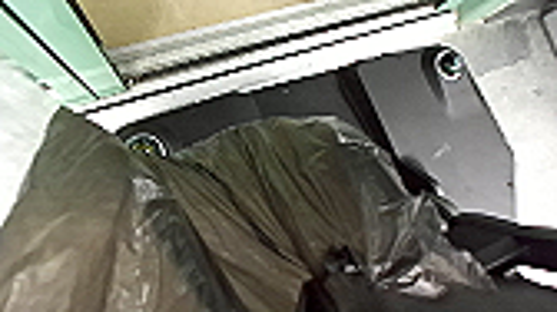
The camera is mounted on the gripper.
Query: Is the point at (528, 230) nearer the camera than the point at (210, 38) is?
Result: Yes.
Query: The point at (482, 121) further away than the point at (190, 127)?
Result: Yes.
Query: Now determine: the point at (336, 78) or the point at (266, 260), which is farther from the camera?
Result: Given the point at (336, 78) and the point at (266, 260), the farther one from the lens is the point at (336, 78).
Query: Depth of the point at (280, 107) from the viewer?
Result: The camera is separated from the point at (280, 107) by 19.7 inches.
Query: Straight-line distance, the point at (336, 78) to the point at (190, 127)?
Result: From the point at (336, 78) to the point at (190, 127) it is 10.8 inches.
